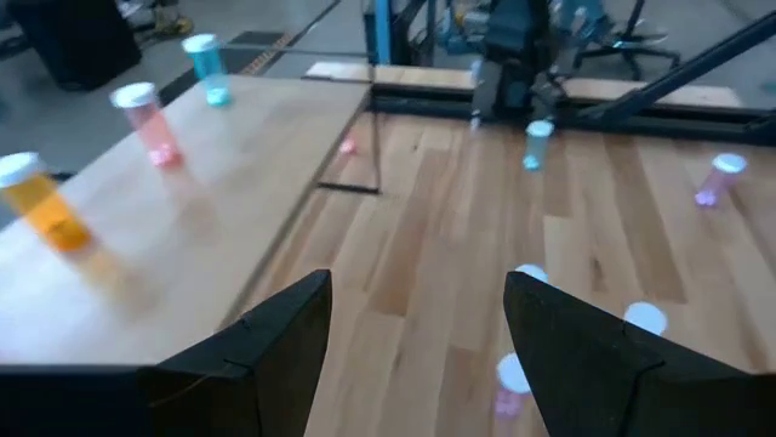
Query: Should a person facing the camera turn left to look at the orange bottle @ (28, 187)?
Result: no
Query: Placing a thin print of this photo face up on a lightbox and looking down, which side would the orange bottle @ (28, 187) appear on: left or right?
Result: left
